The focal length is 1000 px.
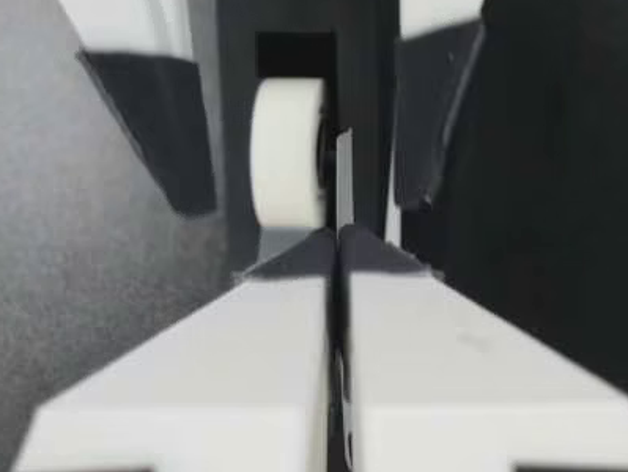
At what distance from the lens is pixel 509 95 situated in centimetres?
35.8

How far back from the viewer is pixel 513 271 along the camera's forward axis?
0.361 metres

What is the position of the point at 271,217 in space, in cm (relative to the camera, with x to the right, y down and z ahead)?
(-1.3, -0.6, 31.9)

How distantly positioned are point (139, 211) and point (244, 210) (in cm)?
6.0

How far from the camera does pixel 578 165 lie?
0.355m

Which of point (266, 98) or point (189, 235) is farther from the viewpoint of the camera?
point (189, 235)

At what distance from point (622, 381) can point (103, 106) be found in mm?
217

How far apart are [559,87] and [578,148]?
0.023 metres

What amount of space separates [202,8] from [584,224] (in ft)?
0.521

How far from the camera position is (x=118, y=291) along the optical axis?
38.7 centimetres

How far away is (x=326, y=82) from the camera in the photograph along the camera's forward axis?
323 mm

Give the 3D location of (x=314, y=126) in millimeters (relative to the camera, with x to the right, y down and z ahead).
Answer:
(0, -34, 311)

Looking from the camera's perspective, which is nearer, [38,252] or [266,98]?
[266,98]

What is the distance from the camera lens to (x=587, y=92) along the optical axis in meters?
0.353

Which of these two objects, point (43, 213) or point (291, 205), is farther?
point (43, 213)

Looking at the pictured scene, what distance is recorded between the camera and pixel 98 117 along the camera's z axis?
381mm

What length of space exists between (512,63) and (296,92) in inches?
3.50

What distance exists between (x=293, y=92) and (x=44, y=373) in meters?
0.163

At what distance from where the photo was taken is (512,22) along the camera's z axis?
1.169 feet

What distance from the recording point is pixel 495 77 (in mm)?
358

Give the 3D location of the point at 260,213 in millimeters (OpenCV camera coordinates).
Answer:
(-17, -7, 319)
